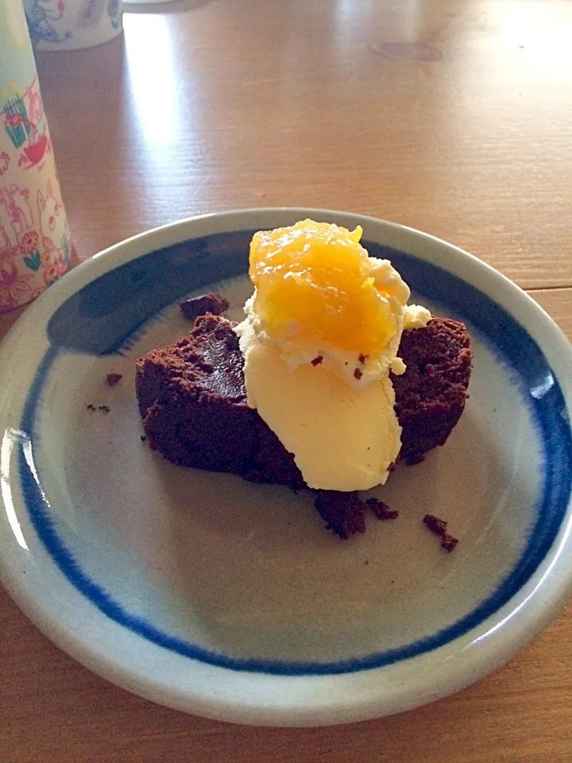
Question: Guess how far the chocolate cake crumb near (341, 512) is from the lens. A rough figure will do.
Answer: 29 cm.

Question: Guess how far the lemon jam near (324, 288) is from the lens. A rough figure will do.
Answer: 27 cm.

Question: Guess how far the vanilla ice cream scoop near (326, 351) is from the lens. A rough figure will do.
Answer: 28 cm.

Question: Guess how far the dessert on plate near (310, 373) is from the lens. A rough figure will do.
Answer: 29 cm.

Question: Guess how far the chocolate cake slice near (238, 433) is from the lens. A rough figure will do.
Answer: 30 cm.

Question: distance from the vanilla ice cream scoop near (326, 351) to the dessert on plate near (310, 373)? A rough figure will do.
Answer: 1 cm.

